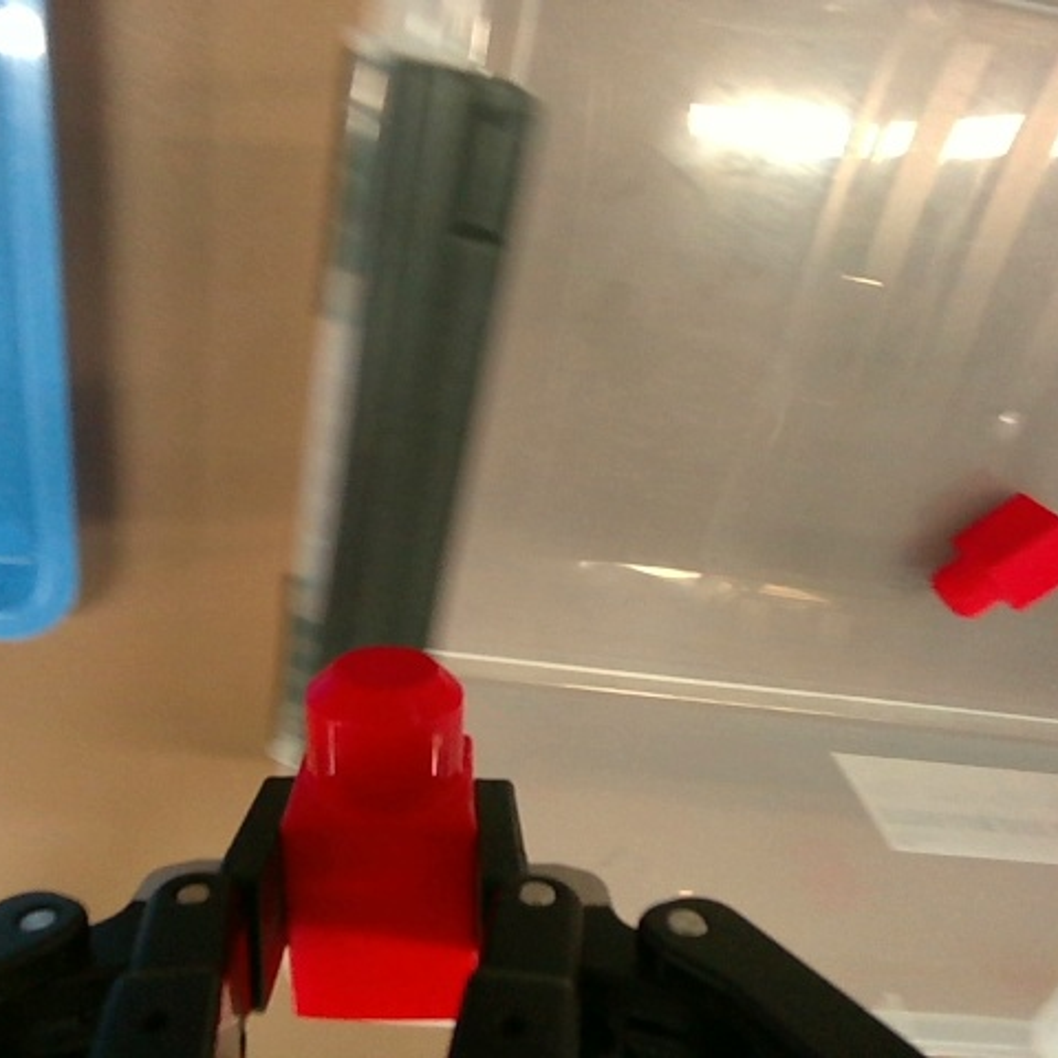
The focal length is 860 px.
### Could you tell me the width of the red block (cm)?
2.9 cm wide.

### Give the true size of the red block along its longest axis. In cm, please.
I'd put the red block at 5.7 cm.

